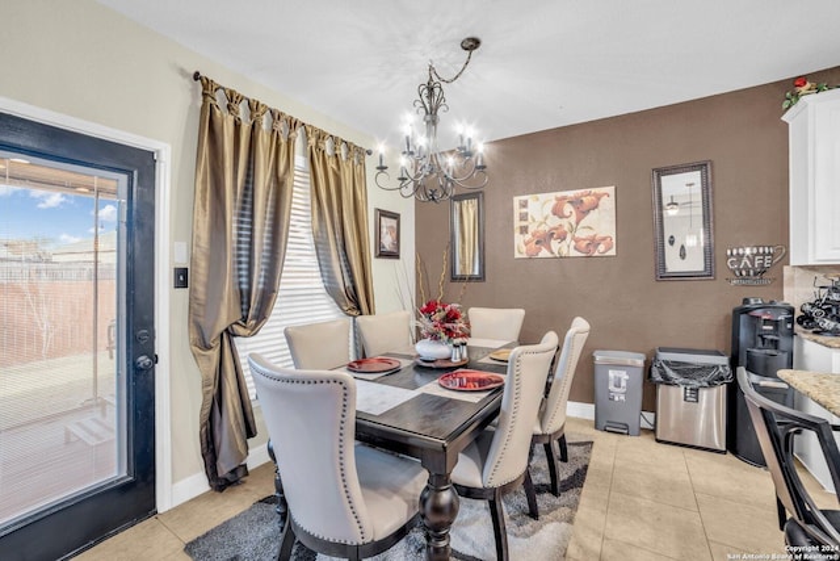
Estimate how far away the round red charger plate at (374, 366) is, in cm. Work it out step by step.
Edge pixels: (347, 369), (401, 362)
True size ≈ 32.0 cm
Size in pixels = √((401 − 347)² + (369 − 362)²) = 54 px
Focal length ≈ 380 px
Distance = focal length × true size / size in pixels = 380 × 32.0 / 54 = 225.2 cm
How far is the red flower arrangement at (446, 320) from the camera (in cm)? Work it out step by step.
Edge pixels: (416, 321), (468, 321)
True size ≈ 31.0 cm
Size in pixels = 468 − 416 = 52 px
Distance = focal length × true size / size in pixels = 380 × 31.0 / 52 = 226.5 cm
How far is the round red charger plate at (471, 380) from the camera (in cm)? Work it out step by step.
Edge pixels: (437, 380), (503, 380)
True size ≈ 33.2 cm
Size in pixels = 503 − 437 = 66 px
Distance = focal length × true size / size in pixels = 380 × 33.2 / 66 = 191.2 cm
